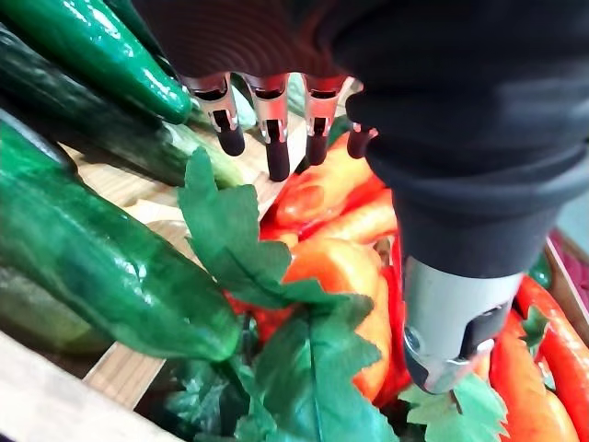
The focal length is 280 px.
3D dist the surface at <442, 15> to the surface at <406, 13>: 0.006 metres
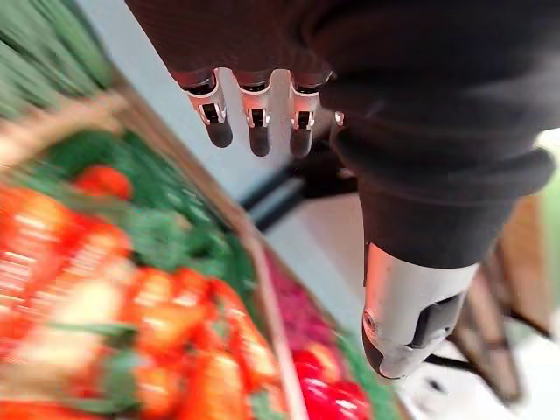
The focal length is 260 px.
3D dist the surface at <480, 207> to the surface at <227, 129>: 0.146 metres
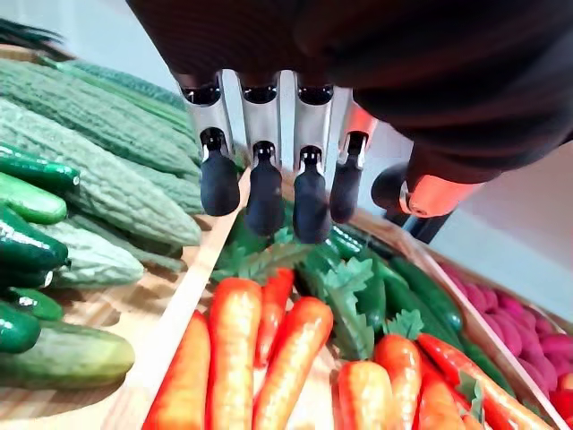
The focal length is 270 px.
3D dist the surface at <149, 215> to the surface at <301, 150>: 0.131 metres
